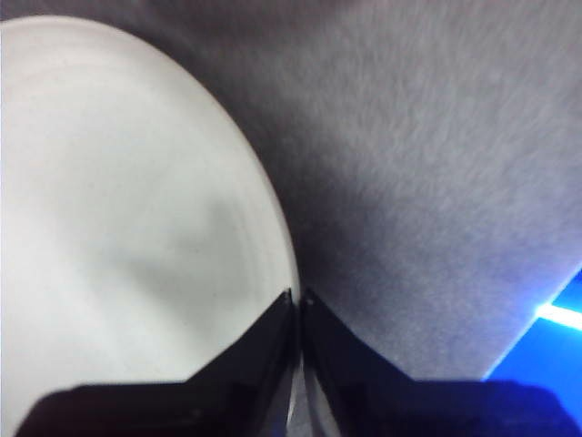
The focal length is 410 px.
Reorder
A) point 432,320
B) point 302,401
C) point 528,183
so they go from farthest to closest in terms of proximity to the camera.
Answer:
1. point 302,401
2. point 432,320
3. point 528,183

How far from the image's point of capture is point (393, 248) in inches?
6.04

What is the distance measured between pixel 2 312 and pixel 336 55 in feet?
0.583

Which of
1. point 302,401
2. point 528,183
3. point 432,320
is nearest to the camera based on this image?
point 528,183

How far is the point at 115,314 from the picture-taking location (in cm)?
17.4

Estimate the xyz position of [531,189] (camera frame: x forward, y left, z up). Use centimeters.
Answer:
(13.5, -7.6, 1.0)

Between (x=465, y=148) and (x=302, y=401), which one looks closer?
(x=465, y=148)

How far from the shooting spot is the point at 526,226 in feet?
0.453

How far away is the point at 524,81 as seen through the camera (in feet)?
0.420

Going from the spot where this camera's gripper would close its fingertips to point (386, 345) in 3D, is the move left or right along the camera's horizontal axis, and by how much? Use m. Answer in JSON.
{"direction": "right", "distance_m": 0.035}

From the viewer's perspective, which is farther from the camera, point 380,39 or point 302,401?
point 302,401

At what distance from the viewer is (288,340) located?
10.5 centimetres

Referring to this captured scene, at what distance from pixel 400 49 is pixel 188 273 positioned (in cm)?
11.2

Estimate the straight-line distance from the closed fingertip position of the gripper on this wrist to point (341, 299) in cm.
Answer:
3.7

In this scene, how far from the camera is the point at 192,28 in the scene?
0.163 meters

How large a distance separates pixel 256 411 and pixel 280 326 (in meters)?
0.031

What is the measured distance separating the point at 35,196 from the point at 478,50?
0.178m

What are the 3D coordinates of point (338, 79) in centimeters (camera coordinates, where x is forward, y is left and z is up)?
(14.4, -1.4, 4.9)

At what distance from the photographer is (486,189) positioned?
0.139m

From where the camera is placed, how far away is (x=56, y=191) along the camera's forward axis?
0.173 m

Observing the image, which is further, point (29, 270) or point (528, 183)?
point (29, 270)

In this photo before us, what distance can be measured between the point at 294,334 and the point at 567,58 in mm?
114

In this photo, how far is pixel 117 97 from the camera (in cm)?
15.8

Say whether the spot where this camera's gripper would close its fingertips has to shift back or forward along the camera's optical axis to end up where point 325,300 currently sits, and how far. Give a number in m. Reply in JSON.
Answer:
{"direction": "forward", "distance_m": 0.031}

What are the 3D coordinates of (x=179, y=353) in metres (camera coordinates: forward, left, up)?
(0.168, 0.048, -0.055)

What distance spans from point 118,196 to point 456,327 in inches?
5.53

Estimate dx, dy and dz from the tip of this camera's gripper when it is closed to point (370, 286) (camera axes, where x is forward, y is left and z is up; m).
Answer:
(0.027, -0.028, 0.001)
